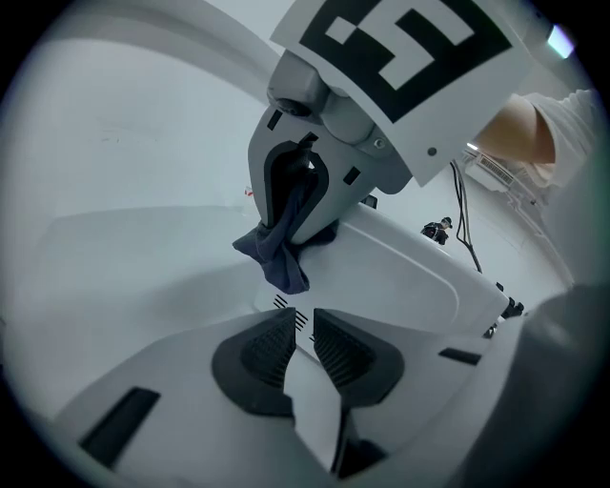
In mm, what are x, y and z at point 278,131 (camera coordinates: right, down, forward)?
(-18, -75, 81)

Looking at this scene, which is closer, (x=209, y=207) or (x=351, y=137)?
(x=351, y=137)

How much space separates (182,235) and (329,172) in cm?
48.8

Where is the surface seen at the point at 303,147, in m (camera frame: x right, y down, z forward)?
(-0.002, -0.066, 0.089)

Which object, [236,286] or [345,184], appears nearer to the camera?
[345,184]

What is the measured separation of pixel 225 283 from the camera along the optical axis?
292 mm

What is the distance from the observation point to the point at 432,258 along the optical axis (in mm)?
119

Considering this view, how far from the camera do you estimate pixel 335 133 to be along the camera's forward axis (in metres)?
0.065

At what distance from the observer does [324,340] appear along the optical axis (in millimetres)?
88

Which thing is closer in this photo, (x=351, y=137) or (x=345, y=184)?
(x=351, y=137)

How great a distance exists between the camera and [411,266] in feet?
0.412

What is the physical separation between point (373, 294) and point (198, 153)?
2.451ft

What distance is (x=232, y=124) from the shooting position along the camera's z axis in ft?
1.634

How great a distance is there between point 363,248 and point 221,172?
2.422ft

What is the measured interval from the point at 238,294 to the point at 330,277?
0.221 meters

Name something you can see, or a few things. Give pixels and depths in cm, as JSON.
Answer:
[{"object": "cloth", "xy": [281, 254], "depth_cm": 13.2}]

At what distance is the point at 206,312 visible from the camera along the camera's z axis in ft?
0.706

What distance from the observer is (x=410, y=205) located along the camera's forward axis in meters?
2.407
